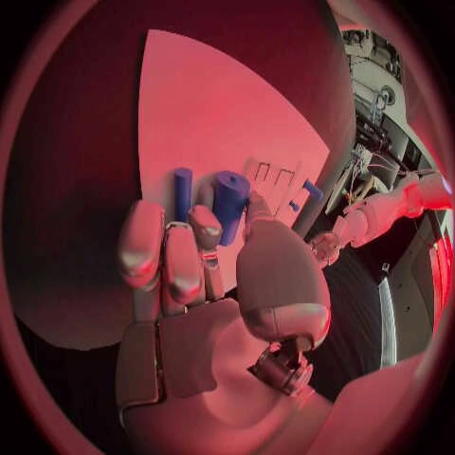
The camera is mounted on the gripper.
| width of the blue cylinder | 2.7 cm |
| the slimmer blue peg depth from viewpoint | 9.4 cm |
